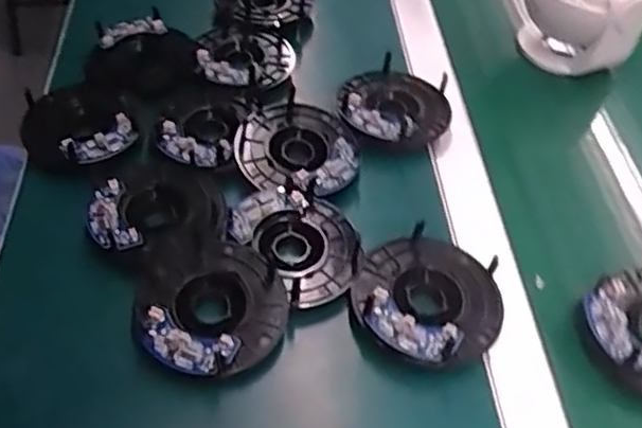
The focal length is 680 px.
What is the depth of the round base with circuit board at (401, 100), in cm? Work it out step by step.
Edge pixels: (337, 103), (449, 103)
Physical size ≈ 10.1 cm
Size in the image = 449 - 337 = 112 px
Depth = focal length × physical size / size in the image = 680 × 10.1 / 112 = 61.3 cm
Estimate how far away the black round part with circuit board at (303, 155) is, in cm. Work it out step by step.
Edge pixels: (232, 150), (357, 150)
Physical size ≈ 10.4 cm
Size in the image = 357 - 232 = 125 px
Depth = focal length × physical size / size in the image = 680 × 10.4 / 125 = 56.6 cm
